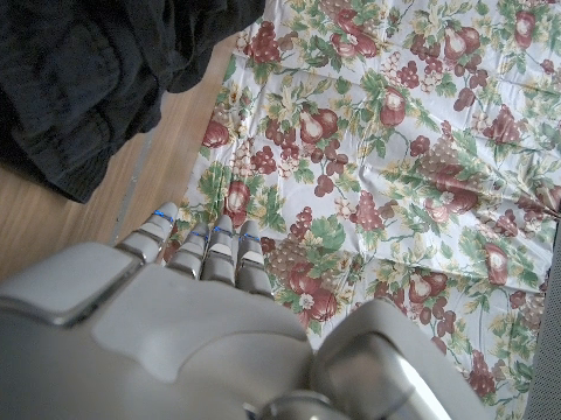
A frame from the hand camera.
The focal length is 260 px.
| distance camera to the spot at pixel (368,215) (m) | 0.603 |
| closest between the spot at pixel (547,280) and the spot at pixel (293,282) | spot at pixel (293,282) |
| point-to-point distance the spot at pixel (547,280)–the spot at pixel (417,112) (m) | 0.479 |
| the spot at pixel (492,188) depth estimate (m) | 0.654 |
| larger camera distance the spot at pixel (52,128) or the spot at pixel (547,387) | spot at pixel (547,387) |
